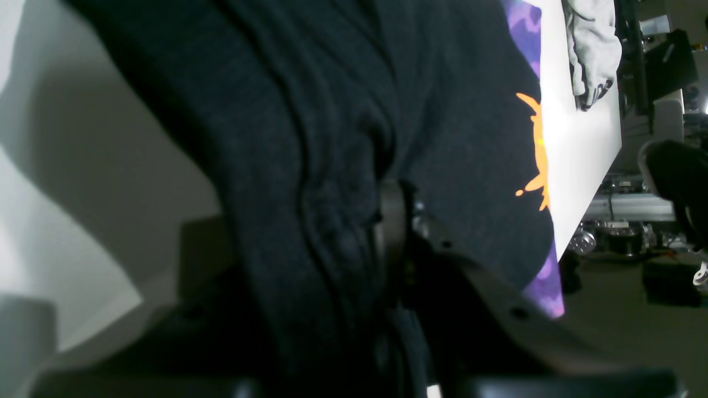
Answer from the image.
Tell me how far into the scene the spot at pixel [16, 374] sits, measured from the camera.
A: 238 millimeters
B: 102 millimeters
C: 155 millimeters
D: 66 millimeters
D: 66 millimeters
